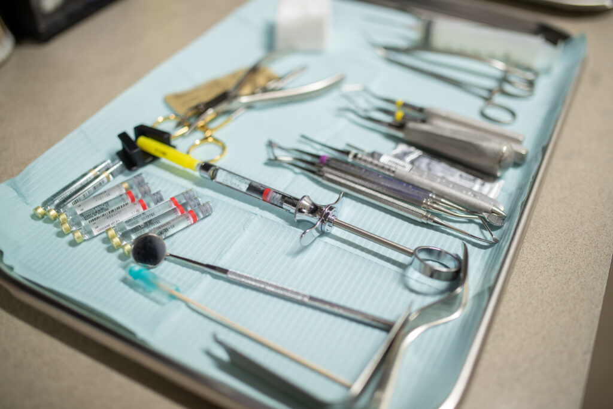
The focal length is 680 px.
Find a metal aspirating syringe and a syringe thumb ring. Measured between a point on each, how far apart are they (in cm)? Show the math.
Metal aspirating syringe: pixel (303, 210), depth ≈ 40.6 cm
Syringe thumb ring: pixel (435, 263), depth ≈ 40.1 cm
Offset in the image plane ≈ 8.4 cm
Depth offset = 40.6 − 40.1 = 0.5 cm
Total distance = √(offset in the image plane² + depth offset²) = √(8.4² + 0.5²) = 8.4 cm
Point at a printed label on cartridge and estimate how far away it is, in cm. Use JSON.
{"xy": [117, 216], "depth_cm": 41.4}
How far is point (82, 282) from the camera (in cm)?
38.5
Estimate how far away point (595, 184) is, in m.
0.47
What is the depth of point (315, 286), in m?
0.39
